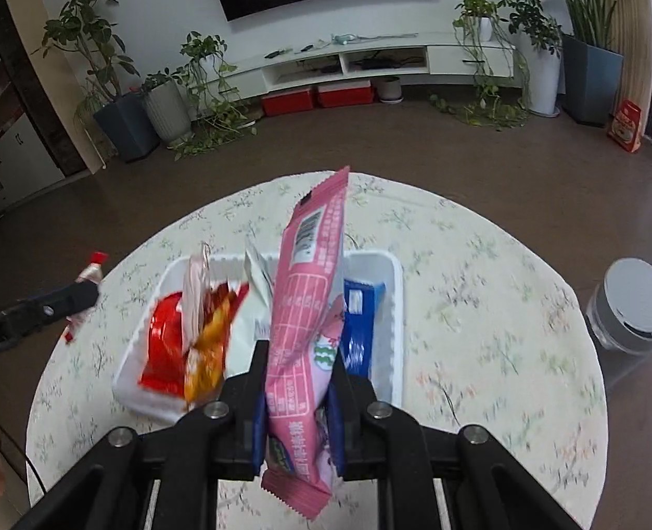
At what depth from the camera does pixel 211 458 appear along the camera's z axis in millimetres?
57

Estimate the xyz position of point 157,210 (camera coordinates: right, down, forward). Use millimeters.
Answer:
(-892, -298, 1512)

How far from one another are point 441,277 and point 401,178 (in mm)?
1017

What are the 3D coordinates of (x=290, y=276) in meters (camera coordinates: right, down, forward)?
(-0.011, 0.004, 0.101)

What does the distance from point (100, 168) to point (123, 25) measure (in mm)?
1349

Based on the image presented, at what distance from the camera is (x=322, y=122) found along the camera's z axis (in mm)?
1732

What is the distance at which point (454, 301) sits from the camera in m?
0.298

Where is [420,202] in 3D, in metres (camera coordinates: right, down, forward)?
(0.126, -0.082, 0.403)

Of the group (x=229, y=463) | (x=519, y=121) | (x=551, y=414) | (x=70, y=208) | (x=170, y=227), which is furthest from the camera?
(x=70, y=208)

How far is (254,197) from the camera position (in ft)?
1.585

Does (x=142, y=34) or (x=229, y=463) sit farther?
(x=142, y=34)

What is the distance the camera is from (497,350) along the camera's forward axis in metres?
0.254

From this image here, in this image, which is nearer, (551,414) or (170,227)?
(551,414)

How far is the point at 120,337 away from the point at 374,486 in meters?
0.332

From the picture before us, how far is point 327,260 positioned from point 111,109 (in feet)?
8.190

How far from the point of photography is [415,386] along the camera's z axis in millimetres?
251

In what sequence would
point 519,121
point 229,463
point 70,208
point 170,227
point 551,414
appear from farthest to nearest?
1. point 70,208
2. point 519,121
3. point 170,227
4. point 551,414
5. point 229,463

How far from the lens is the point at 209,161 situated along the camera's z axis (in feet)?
5.641

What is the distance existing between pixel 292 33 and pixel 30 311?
2.165 meters

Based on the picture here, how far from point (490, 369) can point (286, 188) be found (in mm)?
374

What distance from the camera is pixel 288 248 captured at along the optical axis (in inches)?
4.32

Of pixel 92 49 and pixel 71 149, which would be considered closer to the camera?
pixel 92 49

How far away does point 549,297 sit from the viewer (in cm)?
27.4
